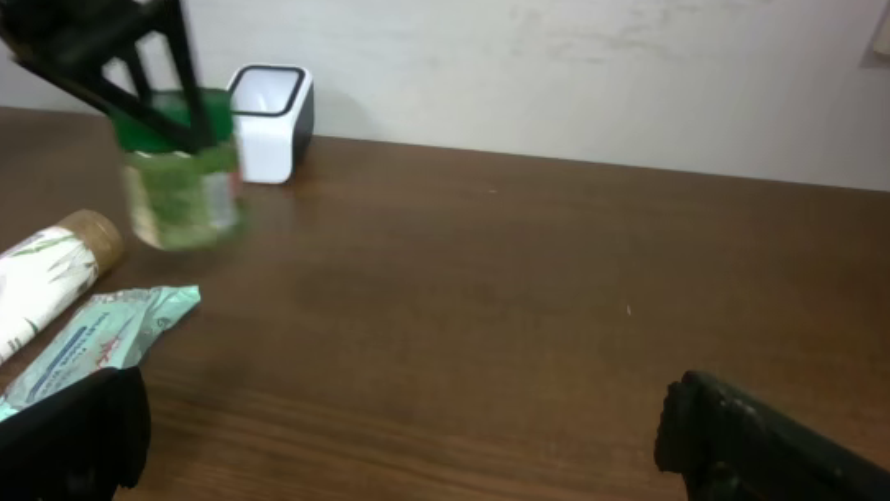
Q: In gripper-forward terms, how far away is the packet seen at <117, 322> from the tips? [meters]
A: 0.173
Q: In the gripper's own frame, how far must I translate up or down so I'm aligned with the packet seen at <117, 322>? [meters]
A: down 0.116
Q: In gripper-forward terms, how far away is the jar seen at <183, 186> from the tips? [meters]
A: 0.199
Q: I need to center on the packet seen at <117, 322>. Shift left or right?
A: left
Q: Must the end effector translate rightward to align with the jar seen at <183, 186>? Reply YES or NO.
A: NO
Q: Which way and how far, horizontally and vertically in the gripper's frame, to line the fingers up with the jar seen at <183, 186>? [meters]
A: left 0.119 and down 0.042
